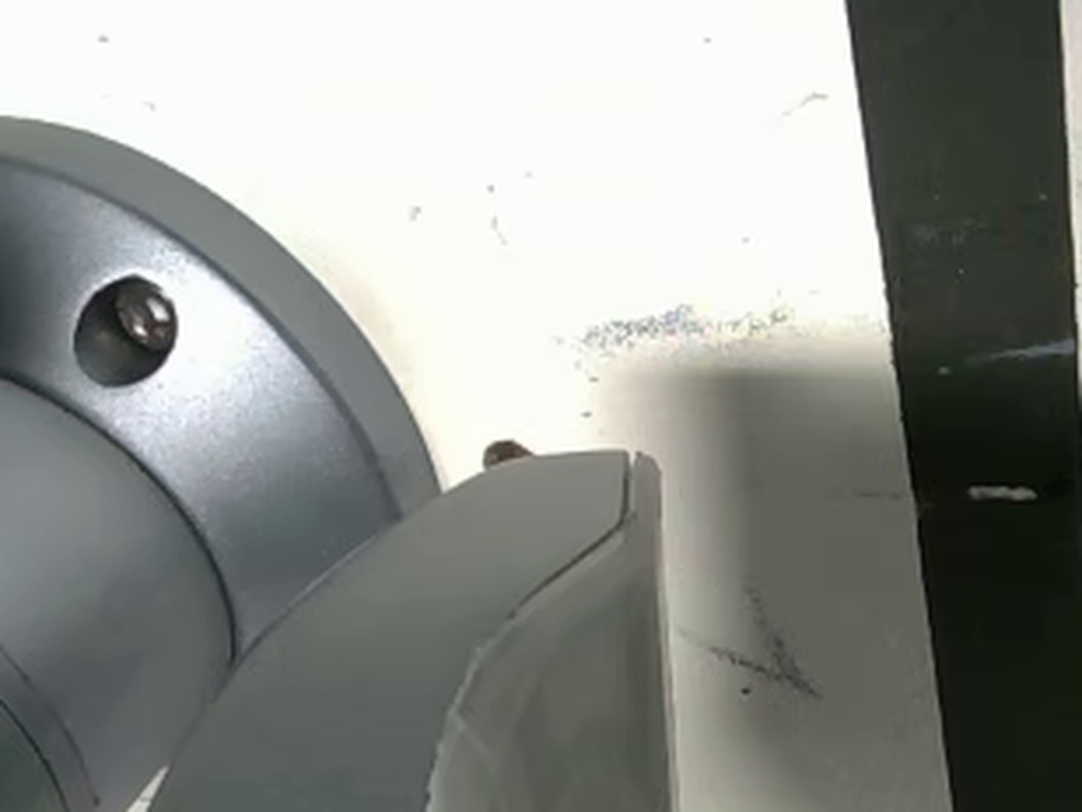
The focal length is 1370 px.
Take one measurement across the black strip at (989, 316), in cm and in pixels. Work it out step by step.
Physical size ≈ 1.9 cm
Edge pixels: (894, 327), (1074, 307)
Size in pixels = sqrt((1074 - 894)^2 + (327 - 307)^2) = 181 px
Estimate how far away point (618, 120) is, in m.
0.146
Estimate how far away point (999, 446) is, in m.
0.157
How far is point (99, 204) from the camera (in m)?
0.160
